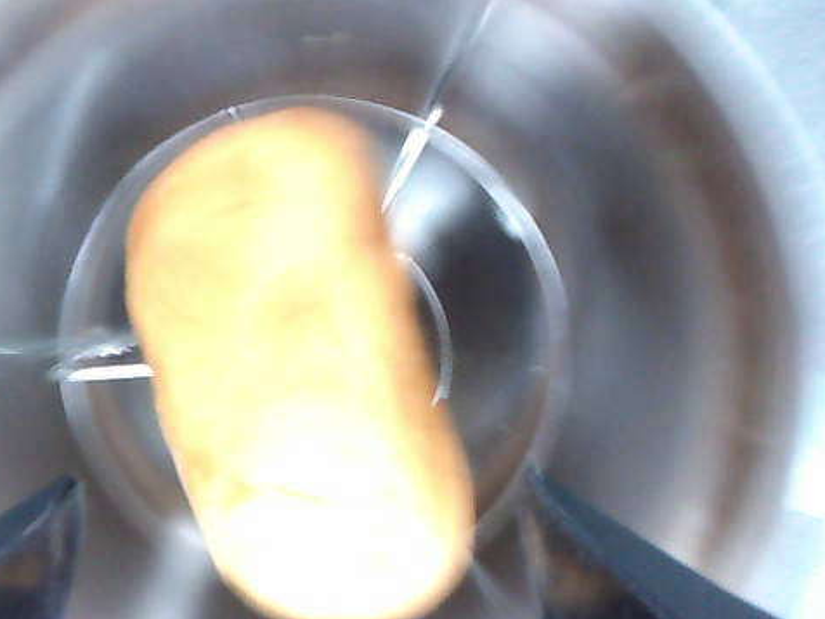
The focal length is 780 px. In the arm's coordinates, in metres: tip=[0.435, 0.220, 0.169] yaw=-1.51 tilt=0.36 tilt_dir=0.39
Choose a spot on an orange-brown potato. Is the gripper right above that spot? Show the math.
Orange-brown potato: at (290, 364)
Spot straight below the gripper: (309, 492)
Gap right in the picture ≈ -0.003 m
Gap up in the picture ≈ 0.021 m
Picture right, in the arm's axes = (cos(yaw), sin(yaw)) = (cos(-1.51), sin(-1.51)) = (0.061, -0.998)
Picture up, in the arm's axes = (-sin(yaw), cos(yaw)) = (0.998, 0.061)
Move = gap right × picture right + gap up × picture up = -0.003 × (0.061, -0.998) + 0.021 × (0.998, 0.061) = (0.021, 0.004) m
New position = tip + move = (0.435, 0.220) + (0.021, 0.004) = (0.456, 0.224) m
Distance to move = √(0.021² + 0.004²) = 0.021 m
Lined up (within 0.02 m)? 0.021 ≥ 0.02, so no
